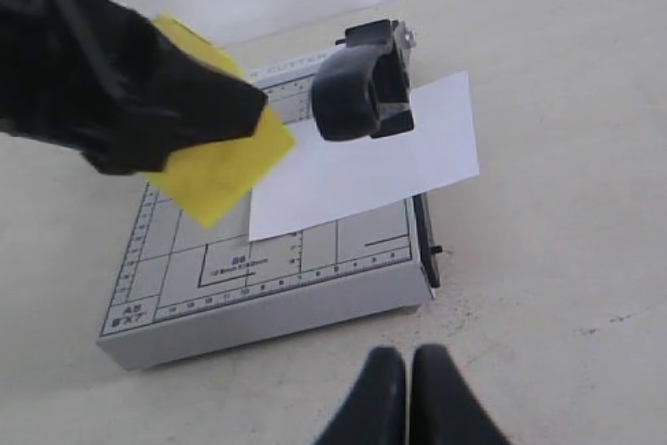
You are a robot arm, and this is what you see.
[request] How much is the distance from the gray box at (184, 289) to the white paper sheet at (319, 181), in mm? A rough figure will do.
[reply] 96 mm.
